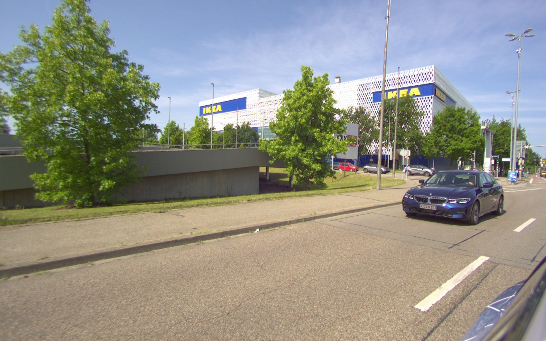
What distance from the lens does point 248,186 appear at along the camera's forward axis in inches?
810

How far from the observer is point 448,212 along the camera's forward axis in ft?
24.5

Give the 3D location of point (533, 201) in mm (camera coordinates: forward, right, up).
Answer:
(13090, 12251, -1541)

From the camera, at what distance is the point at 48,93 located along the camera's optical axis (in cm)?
927

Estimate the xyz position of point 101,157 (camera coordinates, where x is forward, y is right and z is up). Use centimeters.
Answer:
(1005, -598, 34)

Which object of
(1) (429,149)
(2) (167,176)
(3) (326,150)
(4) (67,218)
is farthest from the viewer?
(1) (429,149)

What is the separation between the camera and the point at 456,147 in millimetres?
60344

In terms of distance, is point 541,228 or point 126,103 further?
point 126,103

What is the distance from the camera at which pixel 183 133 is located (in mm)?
73077

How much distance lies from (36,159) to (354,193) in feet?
41.1

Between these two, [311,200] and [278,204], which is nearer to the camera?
[278,204]

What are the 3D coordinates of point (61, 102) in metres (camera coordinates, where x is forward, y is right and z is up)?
(8.86, -6.51, 1.95)

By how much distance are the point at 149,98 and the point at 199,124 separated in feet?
172

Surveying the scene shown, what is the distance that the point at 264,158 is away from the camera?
20468 millimetres

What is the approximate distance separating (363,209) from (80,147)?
10283 mm

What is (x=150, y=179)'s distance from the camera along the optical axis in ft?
51.2

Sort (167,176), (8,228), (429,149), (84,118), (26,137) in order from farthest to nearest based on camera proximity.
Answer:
(429,149) > (167,176) > (26,137) > (84,118) > (8,228)

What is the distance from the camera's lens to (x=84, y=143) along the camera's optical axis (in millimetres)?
9930

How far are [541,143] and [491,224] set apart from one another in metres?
54.5

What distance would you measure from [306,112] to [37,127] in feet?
42.7

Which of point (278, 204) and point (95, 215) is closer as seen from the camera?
point (95, 215)

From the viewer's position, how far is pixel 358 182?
28.6 meters

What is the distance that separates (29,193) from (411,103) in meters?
75.8
